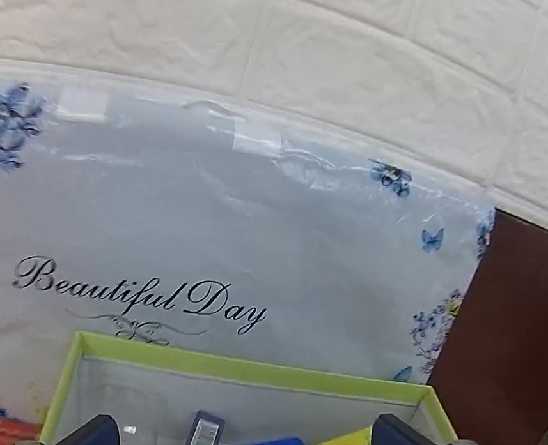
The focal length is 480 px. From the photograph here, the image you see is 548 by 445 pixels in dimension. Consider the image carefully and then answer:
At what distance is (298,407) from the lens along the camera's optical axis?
1.127 feet

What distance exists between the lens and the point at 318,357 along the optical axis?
0.344m

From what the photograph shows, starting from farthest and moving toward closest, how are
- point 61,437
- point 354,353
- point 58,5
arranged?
point 354,353
point 58,5
point 61,437

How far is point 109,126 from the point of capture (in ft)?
0.881

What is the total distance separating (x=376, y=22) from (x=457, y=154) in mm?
114

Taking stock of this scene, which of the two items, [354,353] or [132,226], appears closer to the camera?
[132,226]

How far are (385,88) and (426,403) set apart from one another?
24.5cm

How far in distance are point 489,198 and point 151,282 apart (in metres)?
0.264

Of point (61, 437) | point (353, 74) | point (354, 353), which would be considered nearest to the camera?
point (61, 437)

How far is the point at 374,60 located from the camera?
1.005 ft

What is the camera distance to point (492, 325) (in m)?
0.367

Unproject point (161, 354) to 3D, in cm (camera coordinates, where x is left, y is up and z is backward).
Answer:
(7.9, -9.1, -31.6)

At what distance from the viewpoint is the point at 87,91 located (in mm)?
268

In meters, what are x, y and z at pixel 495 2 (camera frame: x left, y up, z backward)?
(-0.165, 0.171, -0.303)

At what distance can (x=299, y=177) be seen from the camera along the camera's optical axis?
29.9 centimetres

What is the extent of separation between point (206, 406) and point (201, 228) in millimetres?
138

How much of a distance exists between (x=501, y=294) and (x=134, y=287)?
0.940 ft

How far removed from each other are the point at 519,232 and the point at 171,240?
26.4 cm

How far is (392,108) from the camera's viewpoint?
1.047 feet

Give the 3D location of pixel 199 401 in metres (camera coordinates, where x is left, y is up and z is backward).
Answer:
(0.055, -0.132, -0.331)

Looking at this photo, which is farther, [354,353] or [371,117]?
[354,353]

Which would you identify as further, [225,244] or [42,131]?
[225,244]

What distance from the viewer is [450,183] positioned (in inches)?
13.37
